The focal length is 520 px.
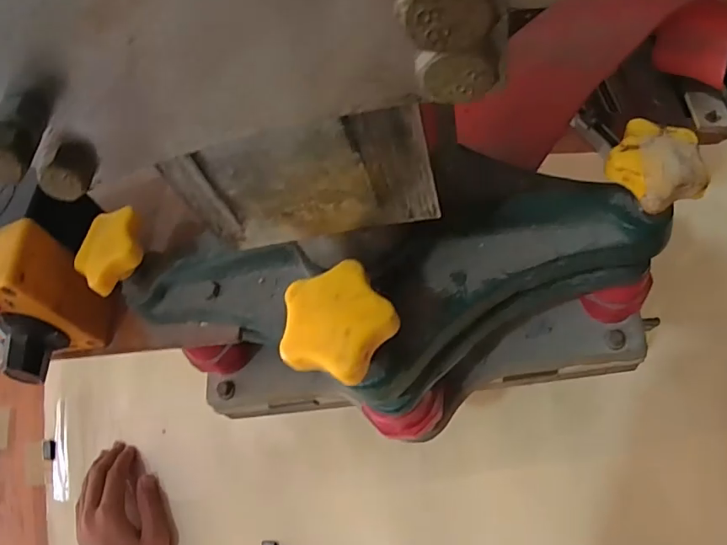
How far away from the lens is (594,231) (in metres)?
0.189

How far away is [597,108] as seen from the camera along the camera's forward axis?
44.1cm

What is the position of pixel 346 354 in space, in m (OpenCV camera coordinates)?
(-0.005, 0.023, 0.147)

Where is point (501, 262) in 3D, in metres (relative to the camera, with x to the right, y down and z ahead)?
(0.052, -0.004, 0.193)

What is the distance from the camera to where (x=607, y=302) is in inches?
9.21

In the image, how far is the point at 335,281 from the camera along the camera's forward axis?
0.511ft

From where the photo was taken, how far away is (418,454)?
36.5cm

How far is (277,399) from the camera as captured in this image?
0.296m

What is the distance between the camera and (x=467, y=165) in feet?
0.716

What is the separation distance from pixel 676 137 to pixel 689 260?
0.950 feet

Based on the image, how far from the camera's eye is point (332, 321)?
0.492 ft

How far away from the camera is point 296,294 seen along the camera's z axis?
159 mm

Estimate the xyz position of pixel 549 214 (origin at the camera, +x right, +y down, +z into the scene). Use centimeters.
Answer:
(7.2, -2.4, 19.7)
